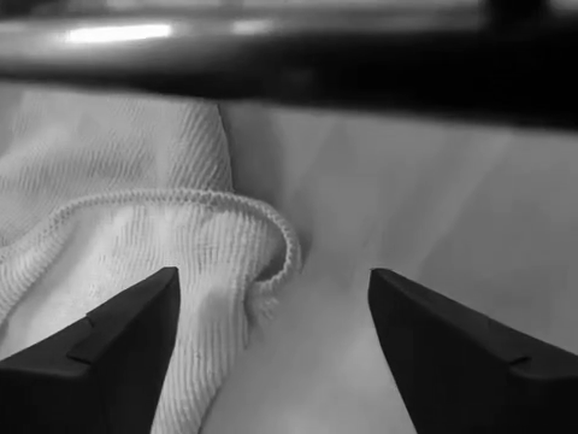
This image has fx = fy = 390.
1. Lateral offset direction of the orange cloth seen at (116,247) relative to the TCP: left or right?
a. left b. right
a
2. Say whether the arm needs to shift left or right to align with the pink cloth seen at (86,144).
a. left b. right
a
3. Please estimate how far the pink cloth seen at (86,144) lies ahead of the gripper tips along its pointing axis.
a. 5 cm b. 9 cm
a
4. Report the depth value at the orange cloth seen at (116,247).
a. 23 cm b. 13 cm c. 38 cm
b
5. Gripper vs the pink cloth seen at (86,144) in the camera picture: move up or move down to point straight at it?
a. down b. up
b
